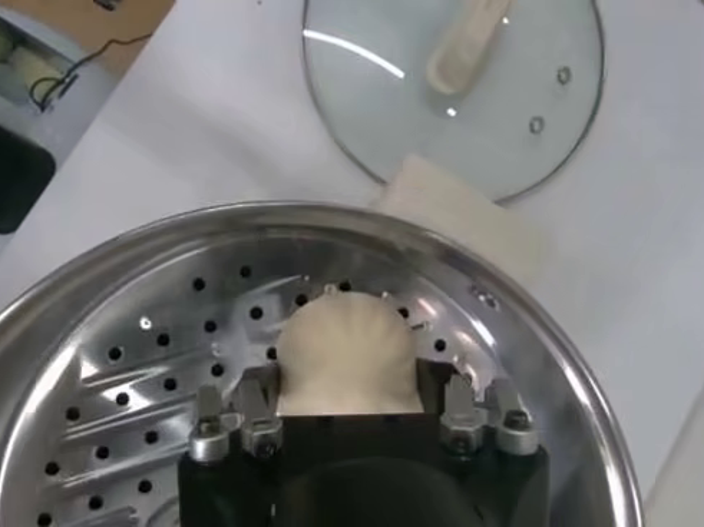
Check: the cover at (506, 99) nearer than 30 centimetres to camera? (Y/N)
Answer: N
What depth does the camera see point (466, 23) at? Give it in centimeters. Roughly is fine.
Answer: 40
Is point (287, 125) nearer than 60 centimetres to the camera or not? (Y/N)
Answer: Y
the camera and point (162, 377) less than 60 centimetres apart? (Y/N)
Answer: Y
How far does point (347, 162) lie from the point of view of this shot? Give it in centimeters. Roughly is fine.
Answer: 40
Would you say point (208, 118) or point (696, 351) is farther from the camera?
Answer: point (696, 351)
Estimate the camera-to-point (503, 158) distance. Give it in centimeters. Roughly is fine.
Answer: 42
